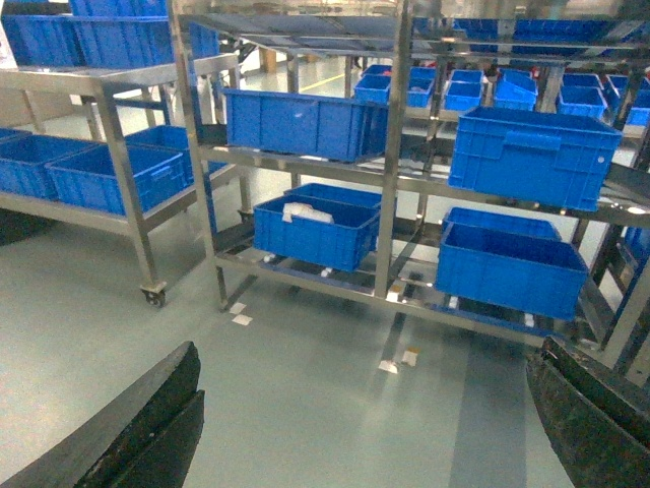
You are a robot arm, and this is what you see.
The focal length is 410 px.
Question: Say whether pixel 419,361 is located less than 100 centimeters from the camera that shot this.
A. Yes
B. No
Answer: B. No

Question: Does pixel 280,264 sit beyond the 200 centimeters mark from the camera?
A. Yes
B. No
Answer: B. No

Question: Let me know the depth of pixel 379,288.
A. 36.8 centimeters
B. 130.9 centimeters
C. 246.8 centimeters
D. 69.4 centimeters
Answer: B. 130.9 centimeters

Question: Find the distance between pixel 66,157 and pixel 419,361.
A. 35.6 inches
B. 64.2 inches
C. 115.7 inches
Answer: B. 64.2 inches

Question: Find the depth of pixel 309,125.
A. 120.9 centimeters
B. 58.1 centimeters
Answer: A. 120.9 centimeters

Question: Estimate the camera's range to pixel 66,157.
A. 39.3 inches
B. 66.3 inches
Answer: B. 66.3 inches

